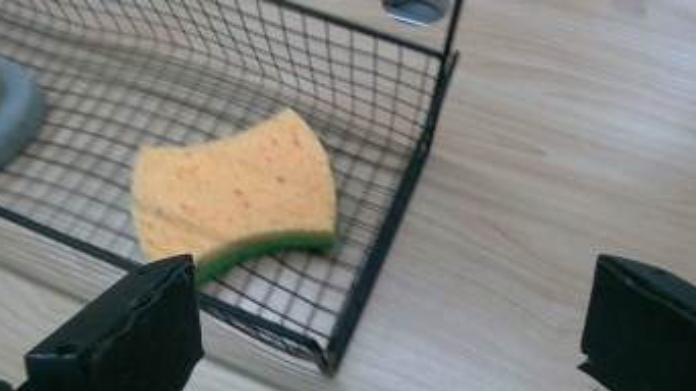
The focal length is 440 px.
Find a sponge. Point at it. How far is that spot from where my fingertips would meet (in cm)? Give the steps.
Where the fingertips would meet: at (388, 269), depth ≈ 11.2 cm
Sponge: at (235, 194), depth ≈ 21.9 cm
Forward = object depth - fingertip depth = 21.9 - 11.2 = 10.7 cm
Right of the fingertips ≈ -6.7 cm
Down from the fingertips ≈ -3.1 cm
Distance = √(forward² + right² + down²) = √(10.7² + (-6.7)² + (-3.1)²) = 13.0 cm
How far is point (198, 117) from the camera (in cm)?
27.4
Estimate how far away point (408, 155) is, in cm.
26.2
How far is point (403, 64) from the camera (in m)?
0.29
